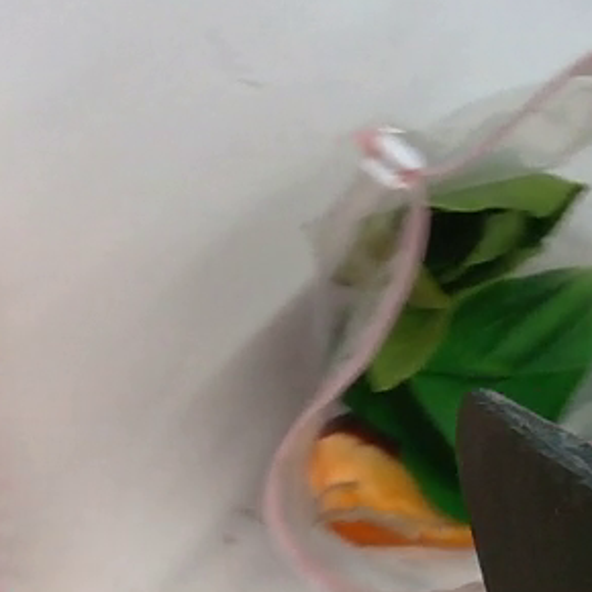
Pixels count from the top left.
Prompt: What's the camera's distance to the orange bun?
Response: 317 mm.

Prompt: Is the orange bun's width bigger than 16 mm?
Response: Yes.

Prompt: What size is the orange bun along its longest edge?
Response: 52 mm.

